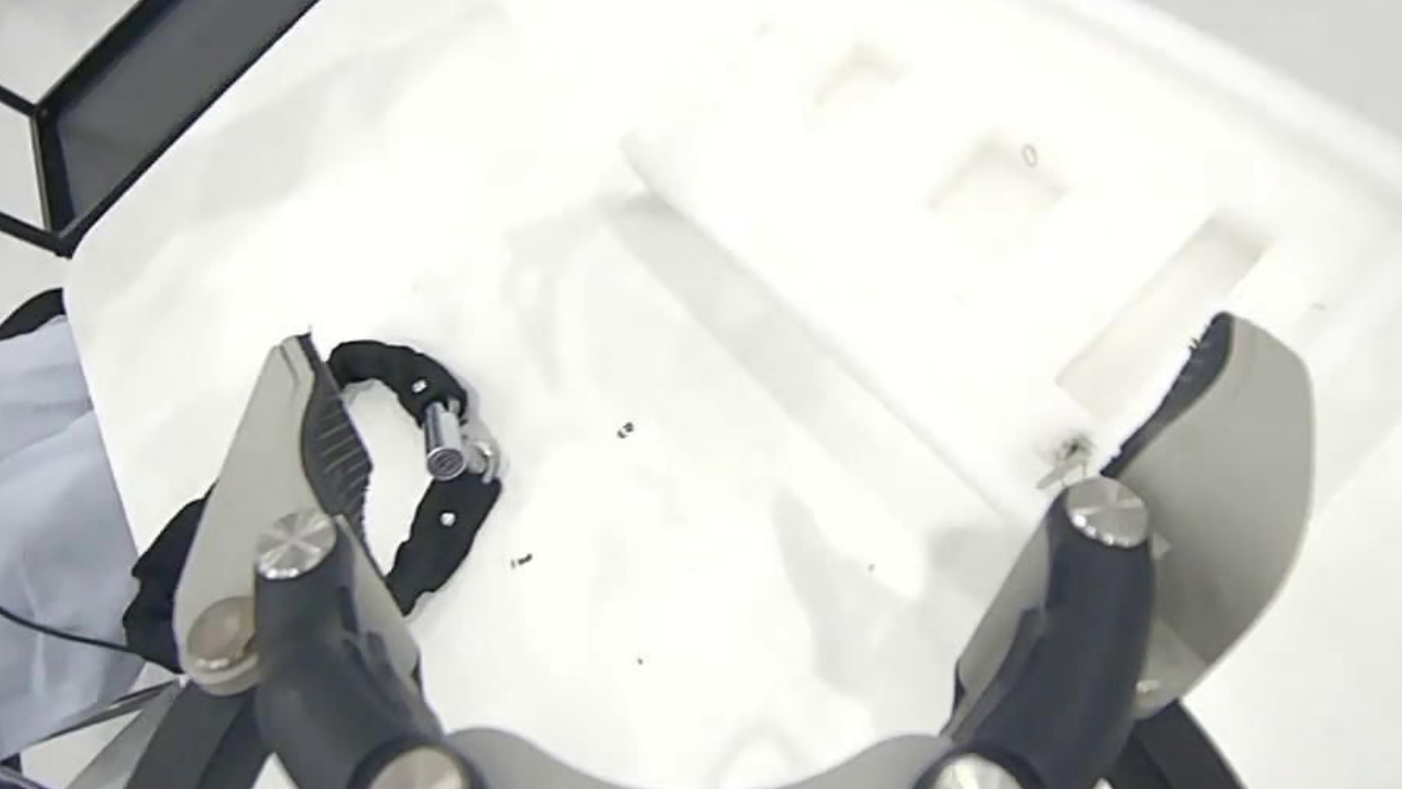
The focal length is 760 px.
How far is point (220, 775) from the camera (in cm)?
7.7
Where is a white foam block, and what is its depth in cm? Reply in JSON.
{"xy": [1006, 184], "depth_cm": 33.2}
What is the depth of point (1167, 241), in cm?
30.1
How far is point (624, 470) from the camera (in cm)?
37.1
